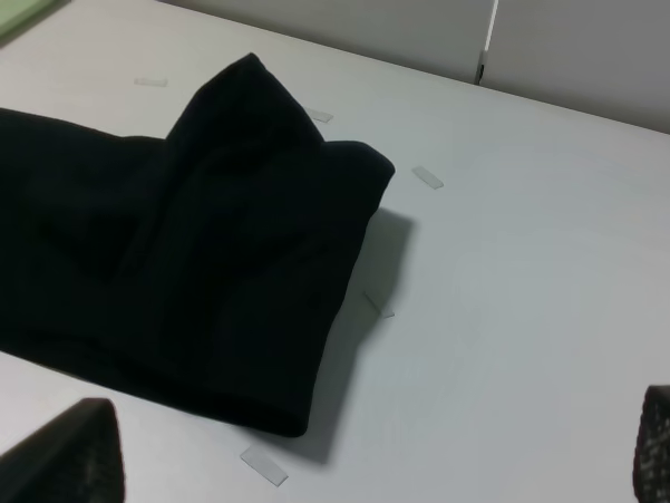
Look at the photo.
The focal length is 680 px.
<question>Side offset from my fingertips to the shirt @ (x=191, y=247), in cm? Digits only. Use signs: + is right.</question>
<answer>-10</answer>
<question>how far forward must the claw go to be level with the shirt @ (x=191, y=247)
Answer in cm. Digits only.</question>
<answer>30</answer>
